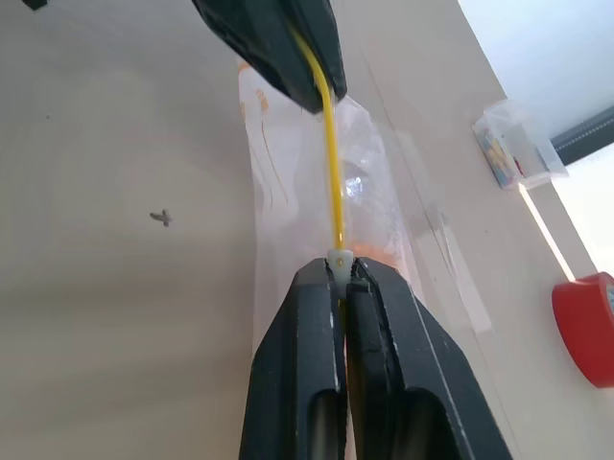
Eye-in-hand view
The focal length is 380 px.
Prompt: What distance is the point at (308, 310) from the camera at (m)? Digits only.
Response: 0.068

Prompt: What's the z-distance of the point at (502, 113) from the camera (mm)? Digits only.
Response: 443

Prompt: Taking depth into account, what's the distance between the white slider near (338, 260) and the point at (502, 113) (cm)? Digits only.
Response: 44.7

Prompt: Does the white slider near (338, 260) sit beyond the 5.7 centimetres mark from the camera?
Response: yep

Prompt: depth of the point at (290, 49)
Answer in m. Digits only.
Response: 0.097

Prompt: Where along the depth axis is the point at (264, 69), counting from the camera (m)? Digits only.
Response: 0.104

